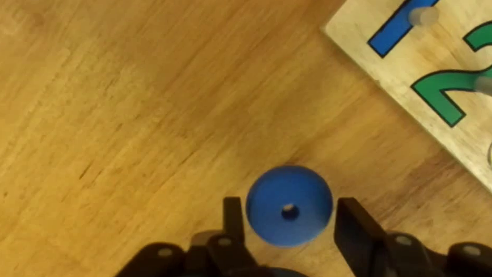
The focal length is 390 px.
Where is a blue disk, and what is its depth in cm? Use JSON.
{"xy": [288, 206], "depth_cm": 17.3}
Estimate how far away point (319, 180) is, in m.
0.168
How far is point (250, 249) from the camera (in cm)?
21.3
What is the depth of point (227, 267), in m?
0.110
